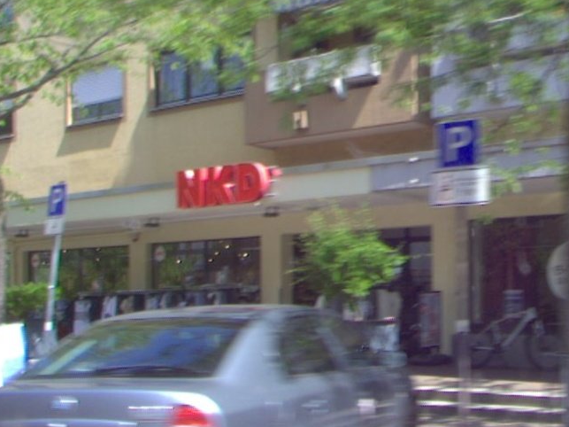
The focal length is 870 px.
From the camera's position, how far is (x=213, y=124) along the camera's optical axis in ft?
60.6

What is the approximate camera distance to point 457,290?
1424cm

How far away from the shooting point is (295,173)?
1407 cm

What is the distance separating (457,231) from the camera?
14.3 metres

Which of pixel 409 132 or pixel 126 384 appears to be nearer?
pixel 126 384

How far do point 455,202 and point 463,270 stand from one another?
6.55 m

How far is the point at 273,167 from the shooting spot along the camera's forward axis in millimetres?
14229

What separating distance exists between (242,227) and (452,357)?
5440mm

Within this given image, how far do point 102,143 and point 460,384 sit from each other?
1207 cm

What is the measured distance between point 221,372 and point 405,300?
487 inches

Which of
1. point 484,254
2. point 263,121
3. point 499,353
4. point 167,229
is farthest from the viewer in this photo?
point 167,229

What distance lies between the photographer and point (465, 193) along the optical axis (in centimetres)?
781

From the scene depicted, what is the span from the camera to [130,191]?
16.7m

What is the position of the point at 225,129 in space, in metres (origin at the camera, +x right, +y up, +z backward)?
(-1.13, 1.59, -18.25)

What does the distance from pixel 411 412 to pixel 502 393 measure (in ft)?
11.1

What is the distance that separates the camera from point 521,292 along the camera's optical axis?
44.9 feet

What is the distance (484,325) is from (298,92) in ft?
20.1

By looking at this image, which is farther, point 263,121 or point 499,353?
point 263,121

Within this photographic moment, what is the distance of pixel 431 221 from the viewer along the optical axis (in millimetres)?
14714

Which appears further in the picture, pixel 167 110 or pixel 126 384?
pixel 167 110

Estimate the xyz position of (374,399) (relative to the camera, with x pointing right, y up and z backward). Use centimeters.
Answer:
(64, -127, -613)

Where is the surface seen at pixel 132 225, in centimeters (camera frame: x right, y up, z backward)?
(-300, -27, -1857)

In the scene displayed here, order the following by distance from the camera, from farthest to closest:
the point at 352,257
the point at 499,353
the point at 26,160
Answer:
the point at 26,160 > the point at 499,353 > the point at 352,257
